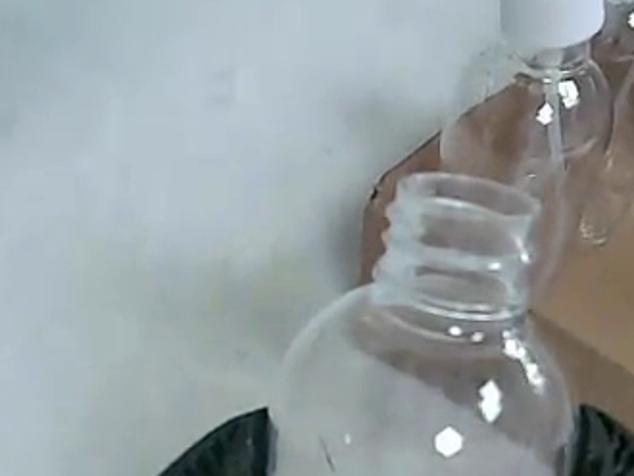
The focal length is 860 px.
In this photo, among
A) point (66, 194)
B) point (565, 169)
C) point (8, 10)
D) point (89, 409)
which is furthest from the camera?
point (8, 10)

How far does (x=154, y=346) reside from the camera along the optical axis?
271 millimetres

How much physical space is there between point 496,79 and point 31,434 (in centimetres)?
16.0

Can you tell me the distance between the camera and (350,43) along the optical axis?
1.238 feet

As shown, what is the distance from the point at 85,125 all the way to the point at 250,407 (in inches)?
5.56

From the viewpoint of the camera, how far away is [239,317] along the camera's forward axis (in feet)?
0.914

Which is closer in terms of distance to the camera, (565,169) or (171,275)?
(565,169)

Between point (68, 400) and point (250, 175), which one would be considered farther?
point (250, 175)

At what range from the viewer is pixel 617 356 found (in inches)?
7.81

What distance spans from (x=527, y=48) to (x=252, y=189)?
154mm

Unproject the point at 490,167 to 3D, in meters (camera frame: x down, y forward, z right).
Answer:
(-0.017, 0.209, 0.042)

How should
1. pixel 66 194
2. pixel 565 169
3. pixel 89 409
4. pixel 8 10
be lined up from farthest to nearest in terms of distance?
pixel 8 10 > pixel 66 194 > pixel 89 409 > pixel 565 169

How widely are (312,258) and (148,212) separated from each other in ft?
0.195

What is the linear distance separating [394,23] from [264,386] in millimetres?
194

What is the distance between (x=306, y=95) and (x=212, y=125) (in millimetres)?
40

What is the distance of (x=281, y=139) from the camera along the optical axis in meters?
0.336

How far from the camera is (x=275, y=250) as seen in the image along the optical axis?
29.8cm

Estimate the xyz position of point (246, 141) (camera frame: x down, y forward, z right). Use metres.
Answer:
(-0.036, 0.335, -0.026)

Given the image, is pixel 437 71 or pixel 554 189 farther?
pixel 437 71

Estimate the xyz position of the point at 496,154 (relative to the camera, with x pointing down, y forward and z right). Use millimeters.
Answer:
(-20, 206, 43)

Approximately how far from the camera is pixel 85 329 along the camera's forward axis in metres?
0.276

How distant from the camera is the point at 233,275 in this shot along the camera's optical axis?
29.1 centimetres

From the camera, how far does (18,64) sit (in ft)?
1.201
